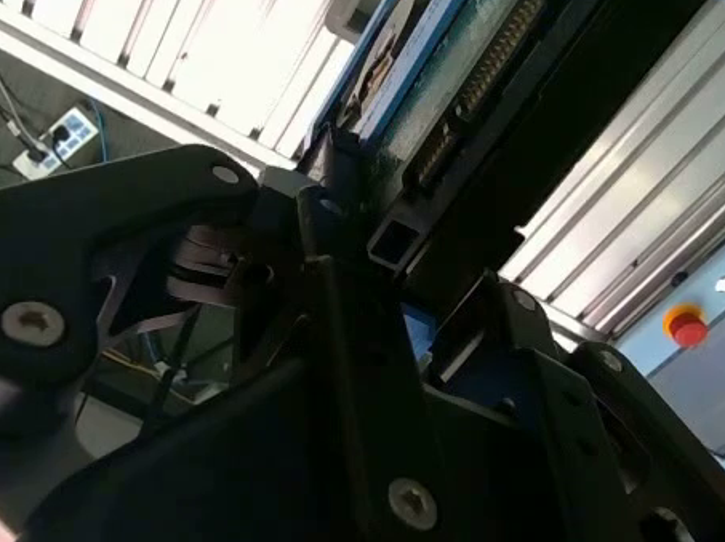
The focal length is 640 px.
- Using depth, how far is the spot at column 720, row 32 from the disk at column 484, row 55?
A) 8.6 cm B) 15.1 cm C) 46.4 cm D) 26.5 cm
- C)
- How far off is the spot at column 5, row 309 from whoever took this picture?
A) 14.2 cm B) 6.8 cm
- B)
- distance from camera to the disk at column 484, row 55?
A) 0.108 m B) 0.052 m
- A)
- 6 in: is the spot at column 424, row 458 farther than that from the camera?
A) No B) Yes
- A)
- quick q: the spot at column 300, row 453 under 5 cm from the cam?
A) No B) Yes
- A)
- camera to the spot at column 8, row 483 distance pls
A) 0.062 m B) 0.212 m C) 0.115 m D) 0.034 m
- A)
